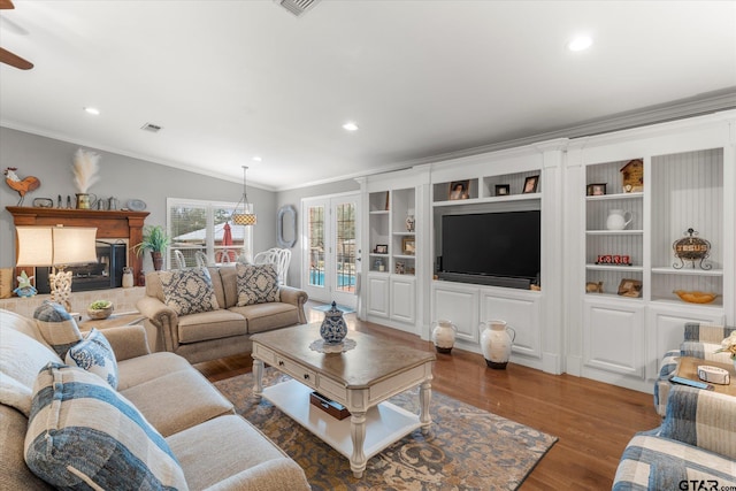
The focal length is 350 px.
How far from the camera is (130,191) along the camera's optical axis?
6.16 meters

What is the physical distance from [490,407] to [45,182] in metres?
6.83

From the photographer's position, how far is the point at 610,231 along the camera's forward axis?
10.3 ft

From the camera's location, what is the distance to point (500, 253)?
383 centimetres

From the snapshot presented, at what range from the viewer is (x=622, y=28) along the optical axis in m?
2.18

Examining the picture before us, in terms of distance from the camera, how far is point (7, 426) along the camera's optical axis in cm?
80

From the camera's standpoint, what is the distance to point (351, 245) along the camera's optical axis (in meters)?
6.35

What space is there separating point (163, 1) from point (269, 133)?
90.9 inches

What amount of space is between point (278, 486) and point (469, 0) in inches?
100

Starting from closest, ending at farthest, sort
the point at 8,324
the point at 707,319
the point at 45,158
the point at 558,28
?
the point at 8,324 < the point at 558,28 < the point at 707,319 < the point at 45,158

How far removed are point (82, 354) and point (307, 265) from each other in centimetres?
554

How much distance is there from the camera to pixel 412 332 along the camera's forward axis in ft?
15.5

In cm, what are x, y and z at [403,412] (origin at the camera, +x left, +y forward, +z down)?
(-24, 243, 115)

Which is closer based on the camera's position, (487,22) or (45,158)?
(487,22)

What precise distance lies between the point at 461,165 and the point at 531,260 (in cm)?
133

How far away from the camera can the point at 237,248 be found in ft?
24.7

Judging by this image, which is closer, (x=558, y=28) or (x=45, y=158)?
(x=558, y=28)

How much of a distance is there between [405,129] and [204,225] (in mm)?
4910

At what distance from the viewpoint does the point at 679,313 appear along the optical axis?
2.80m

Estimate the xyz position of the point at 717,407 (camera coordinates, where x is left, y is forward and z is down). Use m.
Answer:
(-1.44, 1.46, 0.67)

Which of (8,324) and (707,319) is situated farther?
(707,319)

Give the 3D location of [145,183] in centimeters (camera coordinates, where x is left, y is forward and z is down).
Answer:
(398, 633, -111)

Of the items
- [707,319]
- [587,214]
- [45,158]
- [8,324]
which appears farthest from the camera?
[45,158]
